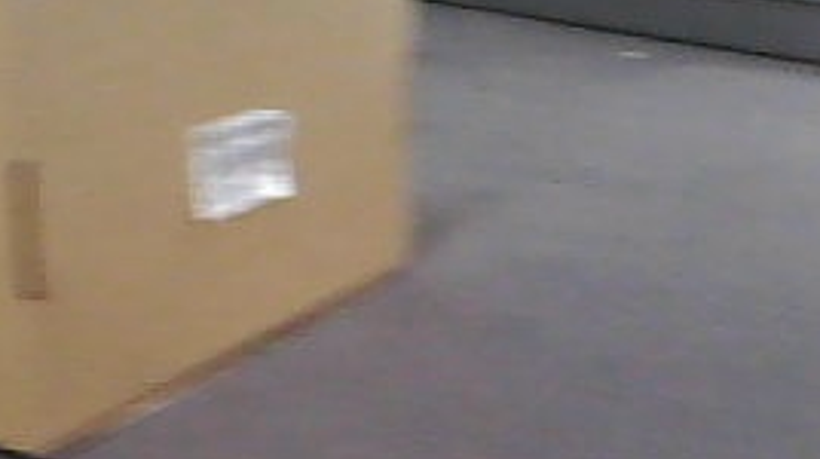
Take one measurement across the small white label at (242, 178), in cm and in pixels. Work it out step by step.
Physical size ≈ 3.6 cm
Edges: (240, 115), (244, 215)
Size in the image = √((244 - 240)² + (215 - 115)²) = 100 px
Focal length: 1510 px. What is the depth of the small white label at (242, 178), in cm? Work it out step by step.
Distance from the camera = focal length · physical size / size in the image = 1510 · 3.6 / 100 = 54.4 cm
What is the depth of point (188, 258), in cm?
50.2
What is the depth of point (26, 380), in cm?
45.8
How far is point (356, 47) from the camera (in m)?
0.565
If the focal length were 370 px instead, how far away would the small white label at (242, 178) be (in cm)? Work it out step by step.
Distance from the camera = focal length · physical size / size in the image = 370 · 3.6 / 100 = 13.3 cm
